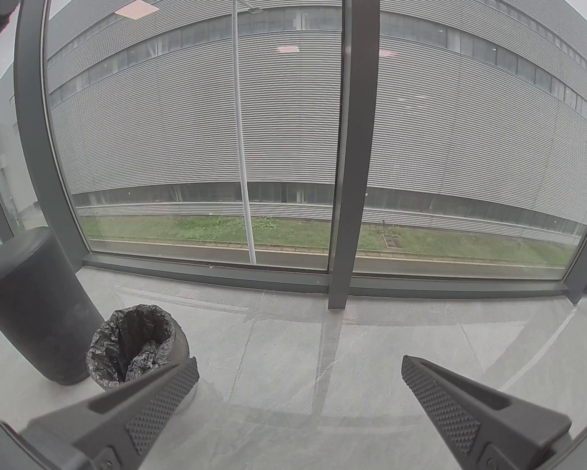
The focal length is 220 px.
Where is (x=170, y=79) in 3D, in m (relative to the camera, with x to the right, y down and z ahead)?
(-0.415, -0.536, 0.603)

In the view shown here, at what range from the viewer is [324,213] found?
2.504 feet

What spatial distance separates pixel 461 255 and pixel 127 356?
1.195 metres

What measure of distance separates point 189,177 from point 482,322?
1.253 meters

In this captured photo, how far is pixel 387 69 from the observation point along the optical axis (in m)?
0.520

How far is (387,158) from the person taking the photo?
64.9 cm

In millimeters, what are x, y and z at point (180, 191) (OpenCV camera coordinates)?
(-443, -174, 797)

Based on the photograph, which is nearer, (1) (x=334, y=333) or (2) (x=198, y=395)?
(2) (x=198, y=395)

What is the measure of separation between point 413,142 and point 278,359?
0.797m

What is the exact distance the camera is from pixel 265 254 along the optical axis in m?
0.874

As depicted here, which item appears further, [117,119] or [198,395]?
[117,119]

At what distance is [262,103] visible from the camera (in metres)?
0.619

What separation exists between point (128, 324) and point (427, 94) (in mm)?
1046

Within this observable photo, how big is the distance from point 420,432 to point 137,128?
1341mm

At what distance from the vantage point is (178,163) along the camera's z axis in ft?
2.440

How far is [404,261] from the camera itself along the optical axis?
802mm

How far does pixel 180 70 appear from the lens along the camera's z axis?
585mm

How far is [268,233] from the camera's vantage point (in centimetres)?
83.2

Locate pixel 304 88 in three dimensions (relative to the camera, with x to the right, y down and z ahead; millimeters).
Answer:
(31, -433, 585)

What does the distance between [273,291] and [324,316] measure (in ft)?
0.743
